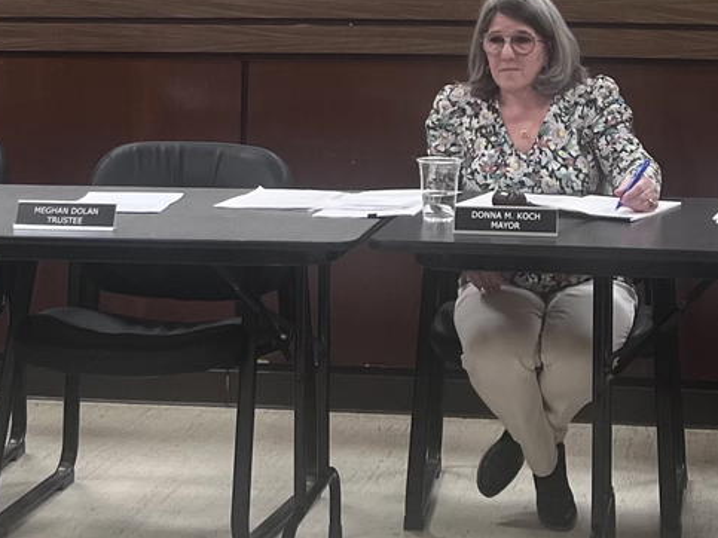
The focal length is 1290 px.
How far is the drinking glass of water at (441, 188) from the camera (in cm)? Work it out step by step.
Edge pixels: (438, 155), (438, 222)
Real span ≈ 11.7 cm
Span in pixels = 222 - 155 = 67 px
Depth = focal length × real span / span in pixels = 1290 × 11.7 / 67 = 225.3 cm
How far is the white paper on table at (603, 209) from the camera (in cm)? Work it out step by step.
Edge pixels: (526, 197), (676, 208)
Real span ≈ 27.9 cm
Span in pixels = √((676 - 526)² + (208 - 197)²) = 150 px
Depth = focal length × real span / span in pixels = 1290 × 27.9 / 150 = 239.9 cm
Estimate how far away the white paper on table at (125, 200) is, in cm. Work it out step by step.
Edge pixels: (78, 201), (178, 201)
Real span ≈ 19.9 cm
Span in pixels = 178 - 78 = 100 px
Depth = focal length × real span / span in pixels = 1290 × 19.9 / 100 = 256.7 cm
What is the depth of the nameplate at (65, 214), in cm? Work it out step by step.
Edge pixels: (15, 215), (116, 215)
Real span ≈ 17.4 cm
Span in pixels = 116 - 15 = 101 px
Depth = focal length × real span / span in pixels = 1290 × 17.4 / 101 = 222.2 cm
